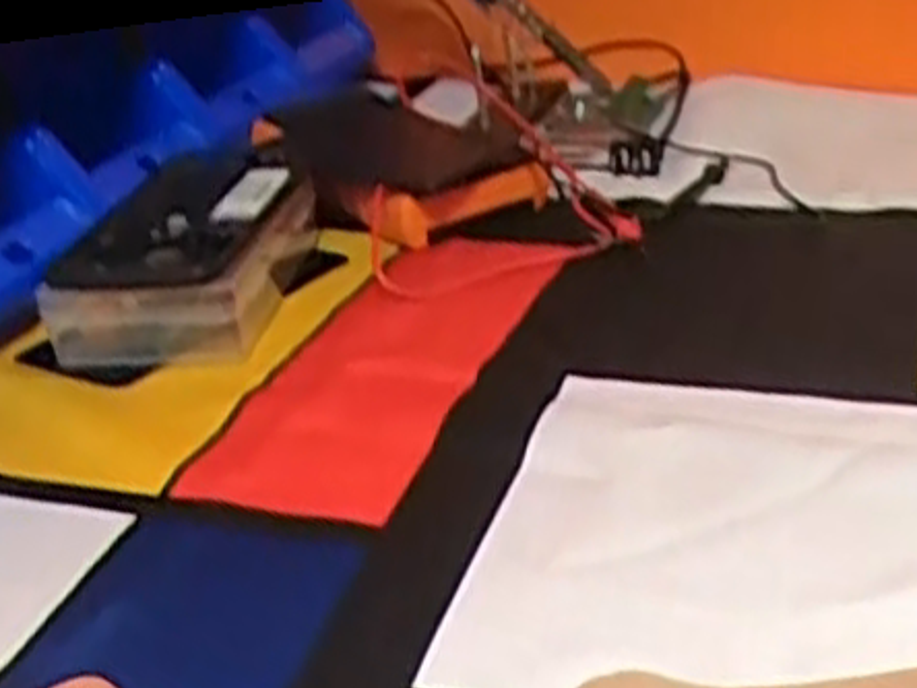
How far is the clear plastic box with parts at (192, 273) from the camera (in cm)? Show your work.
Edges: (47, 271), (297, 271)
Real span ≈ 11.6 cm
Span in the image = 297 - 47 = 250 px
Focal length ≈ 1360 px
Distance = focal length × real span / span in the image = 1360 × 11.6 / 250 = 63.1 cm
